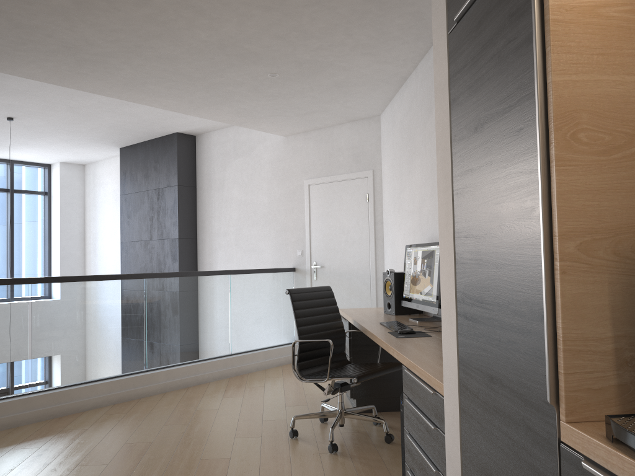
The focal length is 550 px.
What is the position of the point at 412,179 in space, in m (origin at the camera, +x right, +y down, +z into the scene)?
(0.79, -0.49, 4.58)

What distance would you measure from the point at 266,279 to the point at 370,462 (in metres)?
3.26

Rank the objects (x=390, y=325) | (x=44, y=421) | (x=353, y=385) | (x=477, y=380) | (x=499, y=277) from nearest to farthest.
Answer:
(x=499, y=277), (x=477, y=380), (x=390, y=325), (x=353, y=385), (x=44, y=421)

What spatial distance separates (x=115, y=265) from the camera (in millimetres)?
9235

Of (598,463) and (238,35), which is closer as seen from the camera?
(598,463)

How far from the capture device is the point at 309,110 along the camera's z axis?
555cm

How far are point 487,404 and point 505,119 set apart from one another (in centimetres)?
76

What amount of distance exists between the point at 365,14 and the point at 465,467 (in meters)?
2.71

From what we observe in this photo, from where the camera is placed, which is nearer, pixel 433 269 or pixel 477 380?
pixel 477 380

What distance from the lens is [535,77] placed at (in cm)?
116

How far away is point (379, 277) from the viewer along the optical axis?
580 centimetres

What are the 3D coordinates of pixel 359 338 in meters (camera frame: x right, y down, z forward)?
(0.33, 0.78, 4.25)

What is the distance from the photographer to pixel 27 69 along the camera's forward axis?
4233 millimetres

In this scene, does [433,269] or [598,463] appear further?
[433,269]

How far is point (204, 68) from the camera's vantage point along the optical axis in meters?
4.29

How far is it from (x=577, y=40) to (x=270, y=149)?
590 cm

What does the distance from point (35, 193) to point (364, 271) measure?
673cm

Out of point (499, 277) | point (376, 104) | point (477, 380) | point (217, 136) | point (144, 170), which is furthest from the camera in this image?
point (144, 170)

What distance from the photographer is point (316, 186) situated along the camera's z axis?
638 cm

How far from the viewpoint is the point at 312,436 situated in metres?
3.70

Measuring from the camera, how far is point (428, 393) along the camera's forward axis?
2083 millimetres

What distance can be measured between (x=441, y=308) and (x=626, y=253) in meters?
0.81

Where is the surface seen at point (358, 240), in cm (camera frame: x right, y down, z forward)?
(44, 3, 599)
